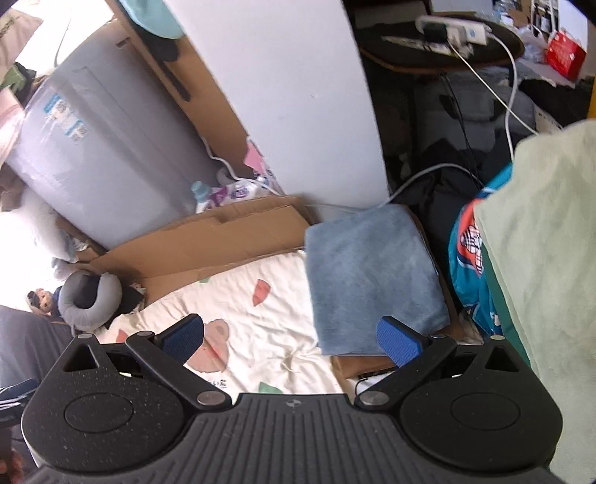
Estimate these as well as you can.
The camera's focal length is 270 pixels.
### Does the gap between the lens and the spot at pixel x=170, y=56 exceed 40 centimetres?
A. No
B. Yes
B.

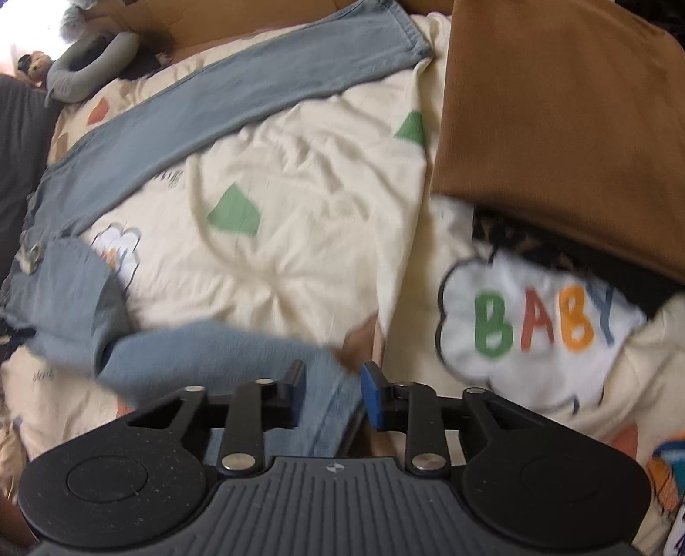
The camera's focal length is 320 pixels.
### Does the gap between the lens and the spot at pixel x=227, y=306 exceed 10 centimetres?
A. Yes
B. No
A.

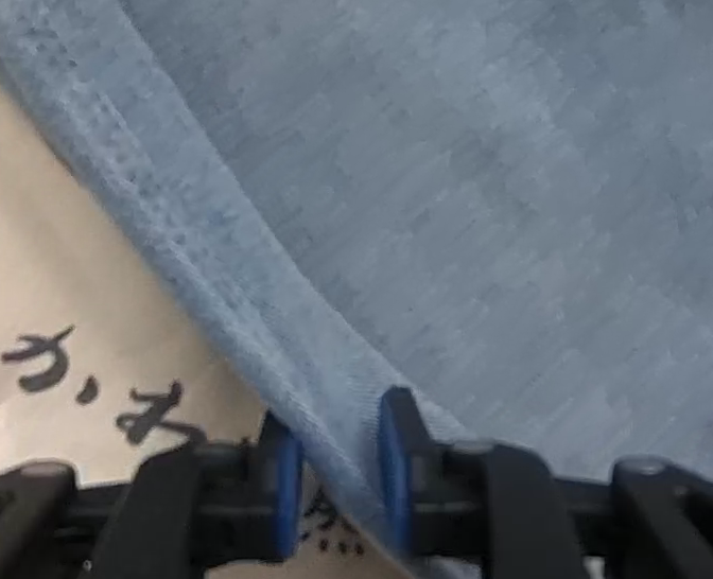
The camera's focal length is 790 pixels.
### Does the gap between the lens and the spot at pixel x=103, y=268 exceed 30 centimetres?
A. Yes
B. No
B.

